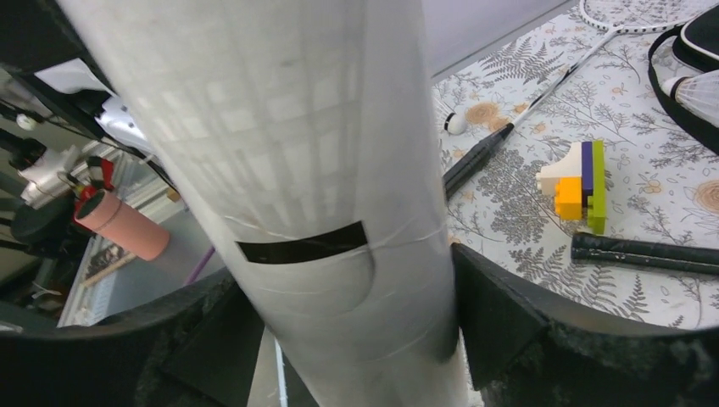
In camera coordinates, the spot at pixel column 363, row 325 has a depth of 3.6 in.
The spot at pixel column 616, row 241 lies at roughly 12.8 in from the camera.
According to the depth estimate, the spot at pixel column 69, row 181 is 42.8 in from the camera.
